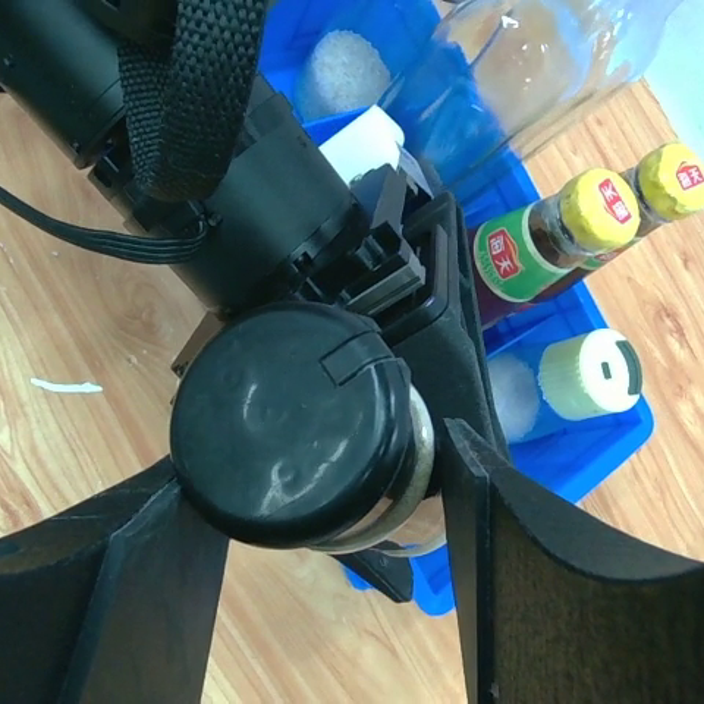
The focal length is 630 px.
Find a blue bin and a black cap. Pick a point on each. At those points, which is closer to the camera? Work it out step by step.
Blue bin: pixel (565, 461), depth: about 37.8 cm
Black cap: pixel (289, 421), depth: about 10.3 cm
Depths: 10.3 < 37.8
Closer: black cap
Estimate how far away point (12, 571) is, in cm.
5.8
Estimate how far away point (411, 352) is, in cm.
15.0
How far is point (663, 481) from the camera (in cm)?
49.8
